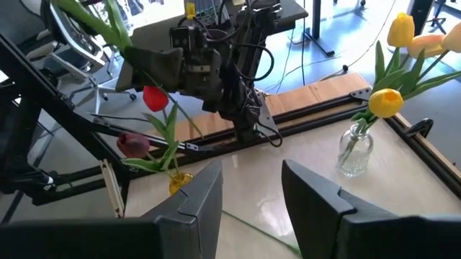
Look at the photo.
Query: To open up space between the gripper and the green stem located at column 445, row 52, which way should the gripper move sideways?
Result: left
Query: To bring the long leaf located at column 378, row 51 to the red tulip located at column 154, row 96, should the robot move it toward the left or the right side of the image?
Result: left
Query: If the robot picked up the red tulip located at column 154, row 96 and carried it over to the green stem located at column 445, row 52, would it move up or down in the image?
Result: up
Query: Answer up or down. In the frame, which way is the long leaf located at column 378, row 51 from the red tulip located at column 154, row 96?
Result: up
